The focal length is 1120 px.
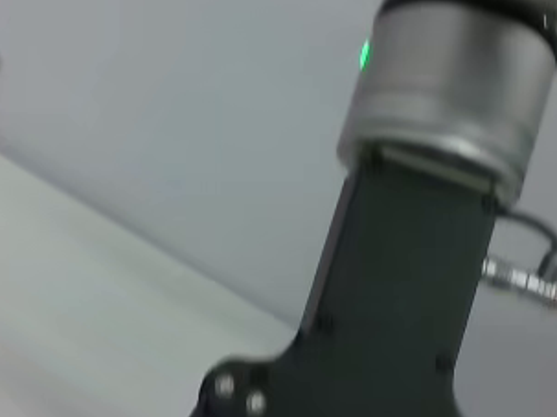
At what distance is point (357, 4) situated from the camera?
84.8cm

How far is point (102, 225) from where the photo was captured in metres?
0.881

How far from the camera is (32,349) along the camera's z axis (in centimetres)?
61.0

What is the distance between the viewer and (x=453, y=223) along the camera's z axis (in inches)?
13.25

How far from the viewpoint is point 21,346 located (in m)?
0.605

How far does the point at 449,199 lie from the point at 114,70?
0.585m

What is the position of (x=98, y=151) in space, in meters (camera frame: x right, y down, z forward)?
(-0.145, -0.046, 0.897)

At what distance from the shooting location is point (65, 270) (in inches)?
29.38

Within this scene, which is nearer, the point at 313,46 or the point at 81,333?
the point at 81,333

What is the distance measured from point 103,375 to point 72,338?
0.036 m

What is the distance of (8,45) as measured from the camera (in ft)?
2.928

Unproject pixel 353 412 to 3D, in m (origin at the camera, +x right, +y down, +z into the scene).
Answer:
(0.022, 0.060, 0.328)

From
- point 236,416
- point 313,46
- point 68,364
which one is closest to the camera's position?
point 236,416

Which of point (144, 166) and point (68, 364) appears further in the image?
point (144, 166)

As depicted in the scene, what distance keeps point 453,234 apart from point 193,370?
0.394 meters

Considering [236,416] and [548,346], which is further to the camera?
[548,346]

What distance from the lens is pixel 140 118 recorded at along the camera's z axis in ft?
2.910

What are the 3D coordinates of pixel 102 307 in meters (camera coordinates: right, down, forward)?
(-0.115, 0.065, 0.721)

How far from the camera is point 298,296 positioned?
2.926 ft

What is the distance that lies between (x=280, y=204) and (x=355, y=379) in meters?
0.556

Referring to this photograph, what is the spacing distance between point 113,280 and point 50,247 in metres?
0.050

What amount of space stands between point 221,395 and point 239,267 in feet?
1.857

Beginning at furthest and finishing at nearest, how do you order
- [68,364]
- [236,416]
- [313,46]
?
1. [313,46]
2. [68,364]
3. [236,416]
